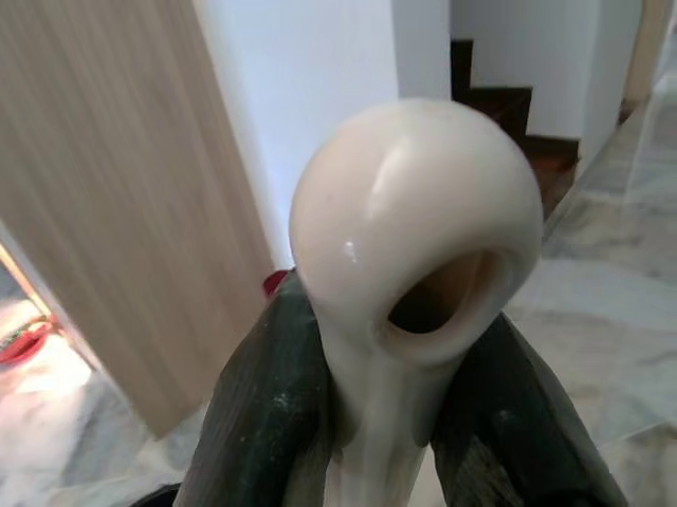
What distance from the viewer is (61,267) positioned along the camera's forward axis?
79.3cm

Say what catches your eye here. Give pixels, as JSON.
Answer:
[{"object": "broom handle", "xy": [408, 264]}]

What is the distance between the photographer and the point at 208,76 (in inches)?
35.11

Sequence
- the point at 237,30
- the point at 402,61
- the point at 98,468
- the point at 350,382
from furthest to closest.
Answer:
the point at 98,468, the point at 237,30, the point at 402,61, the point at 350,382

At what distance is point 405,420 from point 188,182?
92.8 centimetres

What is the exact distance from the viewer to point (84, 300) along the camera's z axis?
827 millimetres

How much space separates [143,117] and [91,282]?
0.334 metres

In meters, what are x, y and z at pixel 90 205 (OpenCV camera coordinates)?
(-0.466, -0.088, 0.801)

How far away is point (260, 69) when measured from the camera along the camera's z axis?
2.650ft

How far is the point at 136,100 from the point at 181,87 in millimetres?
93

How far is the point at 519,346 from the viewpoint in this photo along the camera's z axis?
0.070 meters

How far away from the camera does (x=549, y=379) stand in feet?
0.220

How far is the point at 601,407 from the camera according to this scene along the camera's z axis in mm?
925

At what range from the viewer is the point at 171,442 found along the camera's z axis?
103.0 cm

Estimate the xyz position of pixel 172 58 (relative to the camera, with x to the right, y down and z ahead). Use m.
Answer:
(-0.326, -0.379, 0.836)

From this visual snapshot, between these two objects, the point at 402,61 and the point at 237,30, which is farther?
the point at 237,30

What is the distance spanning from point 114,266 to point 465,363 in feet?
2.984

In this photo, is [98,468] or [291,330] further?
[98,468]
